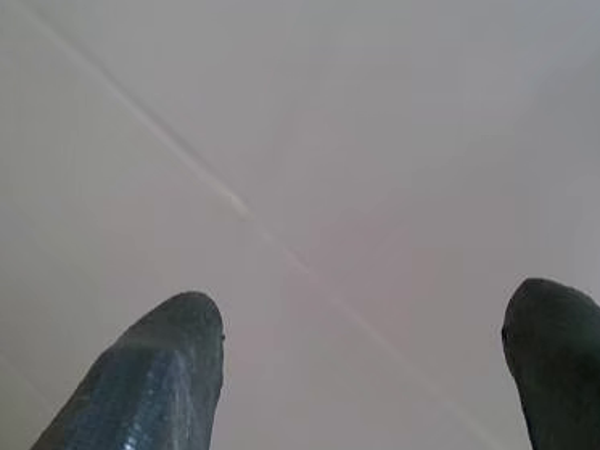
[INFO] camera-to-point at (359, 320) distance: 25.3 centimeters
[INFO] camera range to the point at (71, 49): 29.6 centimeters
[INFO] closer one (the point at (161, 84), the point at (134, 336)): the point at (134, 336)
